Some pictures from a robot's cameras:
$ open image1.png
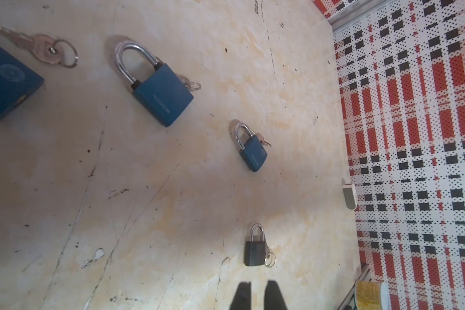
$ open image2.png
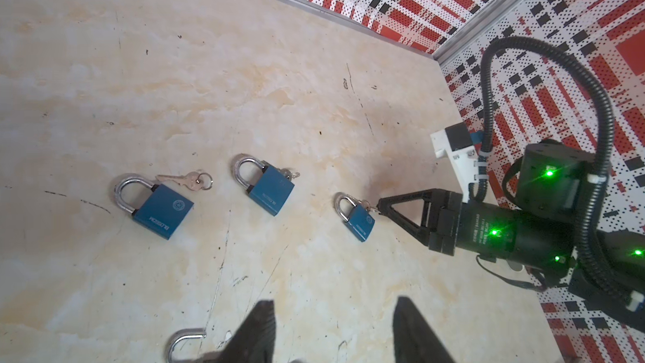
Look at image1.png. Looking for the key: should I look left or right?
left

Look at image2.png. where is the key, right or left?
left

